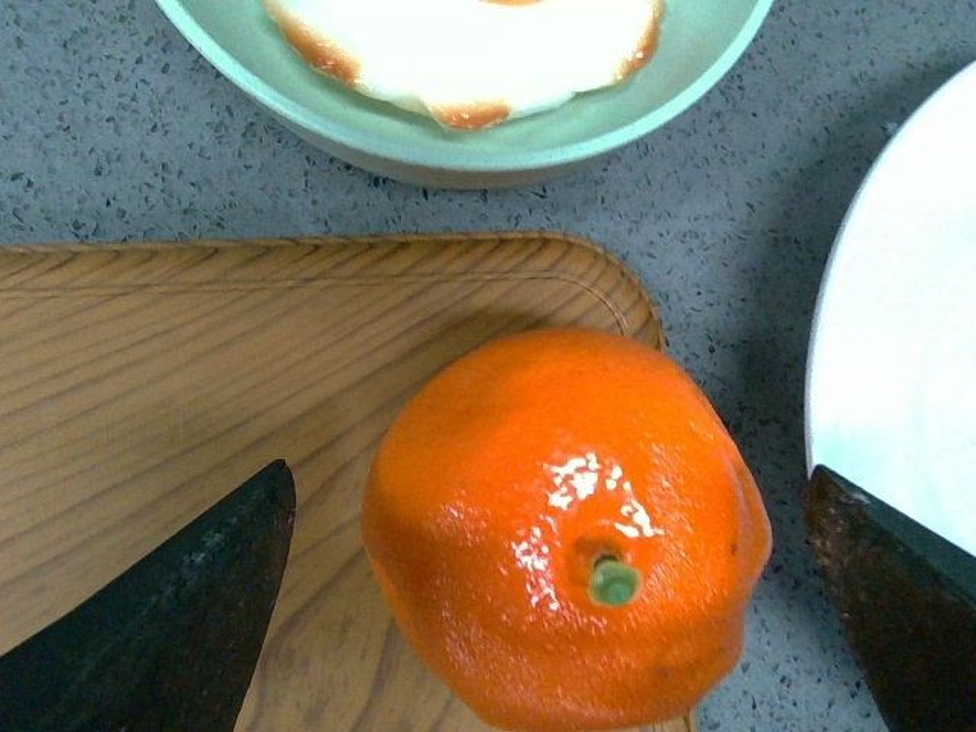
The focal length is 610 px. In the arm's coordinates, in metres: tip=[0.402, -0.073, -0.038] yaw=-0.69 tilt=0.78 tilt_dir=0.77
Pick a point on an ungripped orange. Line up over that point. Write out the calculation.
Ungripped orange: at (565, 526)
Going straight down, the gripper lands at: (548, 485)
Error right in the image: about 0.000 m
Error up in the image: about -0.006 m
Image right, in the arm's axes = (cos(yaw), sin(yaw)) = (cos(-0.69), sin(-0.69)) = (0.771, -0.637)
Image up, in the arm's axes = (-sin(yaw), cos(yaw)) = (0.637, 0.771)
Move = error right * image right + error up * image up = 0.000 * (0.771, -0.637) + (-0.006) * (0.637, 0.771) = (-0.004, -0.005) m
New position = tip + move = (0.402, -0.073) + (-0.004, -0.005) = (0.398, -0.078) m
Length of the move = sqrt((-0.004)^2 + (-0.005)^2) = 0.006 m
Lined up to begin with (within 0.02 m)? 0.006 < 0.02, so yes
